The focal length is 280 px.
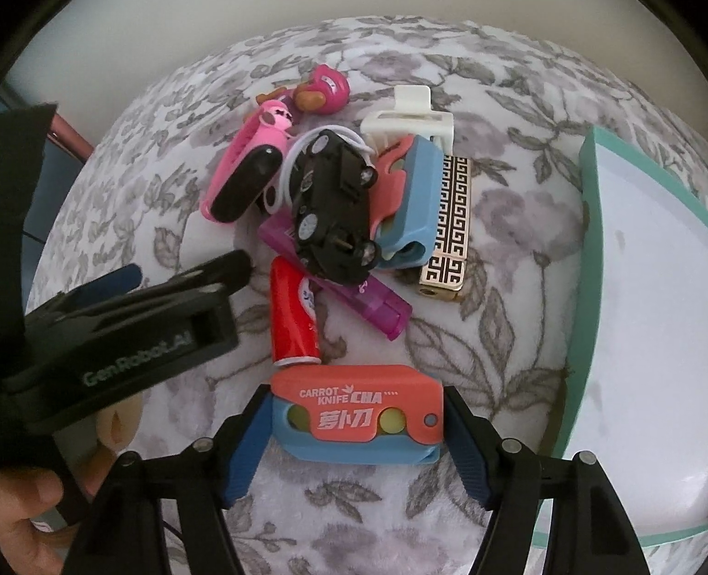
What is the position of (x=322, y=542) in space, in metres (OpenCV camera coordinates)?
(-0.016, 0.129, 0.100)

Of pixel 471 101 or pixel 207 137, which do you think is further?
pixel 207 137

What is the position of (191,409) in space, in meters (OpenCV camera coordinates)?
(-0.099, 0.072, 0.139)

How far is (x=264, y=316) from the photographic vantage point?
0.483ft

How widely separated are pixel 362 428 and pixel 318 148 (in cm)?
11.3

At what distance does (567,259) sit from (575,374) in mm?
62

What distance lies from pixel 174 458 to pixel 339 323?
0.312 ft

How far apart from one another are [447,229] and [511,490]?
0.11m

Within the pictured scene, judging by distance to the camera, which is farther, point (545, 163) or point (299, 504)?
point (545, 163)

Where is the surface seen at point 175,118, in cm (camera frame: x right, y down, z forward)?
(-24.1, -23.9, 27.9)

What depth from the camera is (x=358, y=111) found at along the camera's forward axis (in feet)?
0.61

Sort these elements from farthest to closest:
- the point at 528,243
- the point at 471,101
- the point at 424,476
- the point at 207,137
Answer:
1. the point at 207,137
2. the point at 471,101
3. the point at 528,243
4. the point at 424,476

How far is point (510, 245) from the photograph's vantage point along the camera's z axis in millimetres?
130

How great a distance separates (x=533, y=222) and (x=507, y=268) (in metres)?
0.04

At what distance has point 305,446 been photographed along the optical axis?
0.313ft

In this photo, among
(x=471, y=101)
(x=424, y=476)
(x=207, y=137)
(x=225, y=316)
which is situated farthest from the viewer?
(x=207, y=137)

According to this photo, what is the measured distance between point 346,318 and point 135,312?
0.311 feet

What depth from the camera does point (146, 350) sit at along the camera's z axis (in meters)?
0.06

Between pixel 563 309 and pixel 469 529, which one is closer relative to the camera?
pixel 469 529

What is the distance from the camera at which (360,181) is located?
121 millimetres

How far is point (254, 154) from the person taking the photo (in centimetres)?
10.1

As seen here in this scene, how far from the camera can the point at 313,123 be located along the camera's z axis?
0.19m

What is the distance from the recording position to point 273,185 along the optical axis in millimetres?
123
